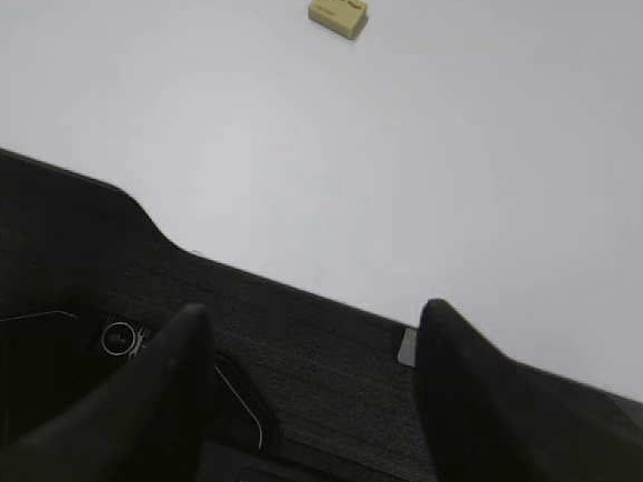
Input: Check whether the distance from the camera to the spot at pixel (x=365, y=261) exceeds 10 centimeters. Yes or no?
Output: Yes.
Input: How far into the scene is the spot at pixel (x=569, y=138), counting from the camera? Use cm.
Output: 33.2
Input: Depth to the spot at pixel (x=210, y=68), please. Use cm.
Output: 33.9
